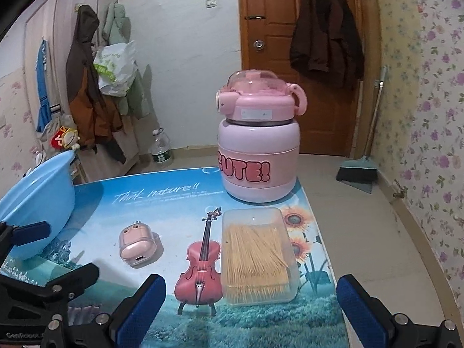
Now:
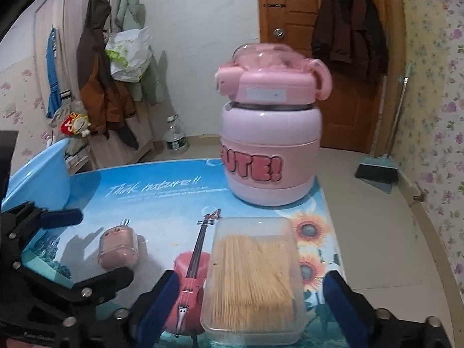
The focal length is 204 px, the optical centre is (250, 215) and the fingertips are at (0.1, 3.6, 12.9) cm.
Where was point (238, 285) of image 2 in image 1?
[243, 261]
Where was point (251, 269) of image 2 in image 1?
[252, 249]
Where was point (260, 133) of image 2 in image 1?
[252, 144]
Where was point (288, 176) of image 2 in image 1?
[275, 177]
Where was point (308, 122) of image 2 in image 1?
[289, 133]
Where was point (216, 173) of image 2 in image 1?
[213, 179]
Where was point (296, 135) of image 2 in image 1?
[280, 144]
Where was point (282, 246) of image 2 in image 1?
[274, 232]
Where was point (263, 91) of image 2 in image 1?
[254, 111]
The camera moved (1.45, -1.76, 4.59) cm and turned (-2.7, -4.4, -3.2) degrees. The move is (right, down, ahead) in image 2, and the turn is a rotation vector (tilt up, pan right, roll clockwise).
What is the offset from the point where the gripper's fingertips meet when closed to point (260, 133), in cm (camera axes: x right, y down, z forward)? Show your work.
In image 1: (252, 144)
Lens distortion: small
Without the rotation = (252, 144) rotated by (2.7, 4.4, 3.2) degrees = (272, 133)
Disparity in x = 272 − 260 = 12 px
Pixels from centre = 272 − 250 = 22 px
Depth = (focal length × move right − pixels from centre × move ahead) / disparity = (204 × 1.45 − 22 × 4.59) / 12 = (295.8 − 100.98) / 12 = 194.82 / 12 = 16.2 cm
Right of the camera ≈ 0.8 cm
Down from the camera ≈ -6.9 cm
Offset = (right, down, depth) − fingertips = (0.8, -6.9, 16.2) − (0.1, 3.6, 12.9) = (0.7, -10.5, 3.3) cm
If I closed now, would that point be between the fingertips? no
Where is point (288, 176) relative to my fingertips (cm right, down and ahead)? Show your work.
In image 1: (275, 177)
Lens distortion: small
Without the rotation = (275, 177) rotated by (2.7, 4.4, 3.2) degrees = (294, 168)
Disparity in y = 168 − 176 = -8 px, too small to triangulate
Estimated depth ≈ 18.3 cm
Right of the camera = (x − centre x) × depth / focal length = (288 − 250) × 18.3 / 204 = 3.4 cm
Down from the camera = (y − centre y) × depth / focal length = (176 − 215) × 18.3 / 204 = -3.5 cm
Offset = (right, down, depth) − fingertips = (3.4, -3.5, 18.3) − (0.1, 3.6, 12.9) = (3.3, -7.1, 5.4) cm
If I closed now, would that point be between the fingertips? no
